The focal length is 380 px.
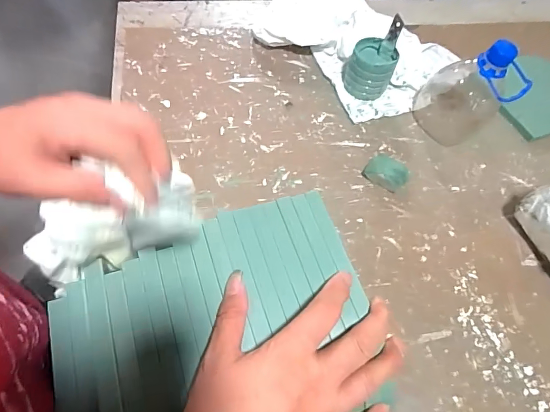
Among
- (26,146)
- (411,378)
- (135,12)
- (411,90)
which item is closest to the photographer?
(26,146)

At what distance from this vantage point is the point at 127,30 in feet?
2.087

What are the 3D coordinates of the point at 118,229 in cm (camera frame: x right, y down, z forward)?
(-10.2, 1.6, 24.6)

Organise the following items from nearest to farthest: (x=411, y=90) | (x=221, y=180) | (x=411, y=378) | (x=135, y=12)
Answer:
1. (x=411, y=378)
2. (x=221, y=180)
3. (x=411, y=90)
4. (x=135, y=12)

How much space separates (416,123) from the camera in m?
0.570

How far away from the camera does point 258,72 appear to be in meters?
0.599

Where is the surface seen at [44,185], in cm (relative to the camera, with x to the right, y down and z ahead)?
(-13.6, -1.2, 22.3)

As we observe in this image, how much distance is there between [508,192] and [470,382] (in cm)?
26.8

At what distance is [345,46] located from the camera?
609 mm

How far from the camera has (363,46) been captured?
565mm

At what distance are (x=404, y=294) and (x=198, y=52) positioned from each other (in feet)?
1.576

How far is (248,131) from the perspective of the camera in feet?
1.761

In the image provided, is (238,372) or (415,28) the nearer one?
(238,372)

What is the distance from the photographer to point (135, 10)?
66.9cm

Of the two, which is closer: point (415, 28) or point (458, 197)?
point (458, 197)

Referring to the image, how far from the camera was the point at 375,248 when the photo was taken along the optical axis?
460mm

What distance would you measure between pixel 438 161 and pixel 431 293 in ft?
0.658

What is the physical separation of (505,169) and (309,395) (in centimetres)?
48.1

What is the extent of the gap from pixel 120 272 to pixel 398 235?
0.333 metres

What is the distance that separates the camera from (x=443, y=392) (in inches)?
15.23

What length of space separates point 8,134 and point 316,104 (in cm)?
43.6

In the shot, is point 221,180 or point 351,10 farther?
point 351,10

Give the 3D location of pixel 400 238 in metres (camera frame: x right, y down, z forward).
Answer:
(0.156, 0.040, 0.470)
